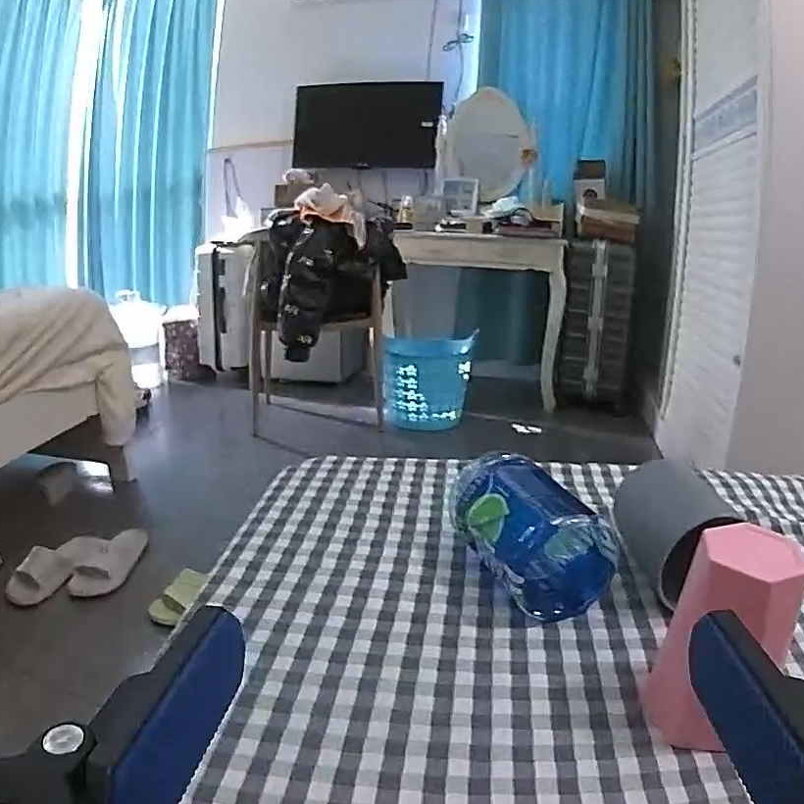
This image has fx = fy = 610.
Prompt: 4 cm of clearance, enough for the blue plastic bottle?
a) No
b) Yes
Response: a) No

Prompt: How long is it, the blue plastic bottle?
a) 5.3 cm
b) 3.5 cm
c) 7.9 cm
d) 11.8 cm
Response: d) 11.8 cm

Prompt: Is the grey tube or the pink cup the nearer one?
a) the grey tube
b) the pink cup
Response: b) the pink cup

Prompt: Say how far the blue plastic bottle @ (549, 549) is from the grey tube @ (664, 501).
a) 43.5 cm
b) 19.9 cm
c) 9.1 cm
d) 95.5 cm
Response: c) 9.1 cm

